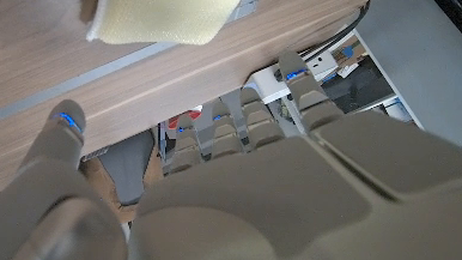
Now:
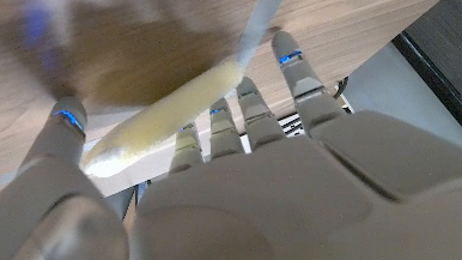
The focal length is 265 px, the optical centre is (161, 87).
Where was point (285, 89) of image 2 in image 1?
[304, 10]
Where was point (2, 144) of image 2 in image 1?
[47, 49]
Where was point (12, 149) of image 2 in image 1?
[54, 56]
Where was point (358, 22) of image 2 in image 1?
out of view
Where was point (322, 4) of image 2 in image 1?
out of view
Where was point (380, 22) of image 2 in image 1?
out of view
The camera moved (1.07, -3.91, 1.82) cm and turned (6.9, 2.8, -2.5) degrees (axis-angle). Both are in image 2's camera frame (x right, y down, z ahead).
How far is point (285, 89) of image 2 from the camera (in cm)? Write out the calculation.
In image 1: (304, 10)
Lens distortion: small, but non-square pixels can throw off triangulation
Depth by eye ≈ 30.6 cm
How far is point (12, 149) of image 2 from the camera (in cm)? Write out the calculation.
In image 1: (54, 56)
Lens distortion: small, but non-square pixels can throw off triangulation
Depth by eye ≈ 17.9 cm
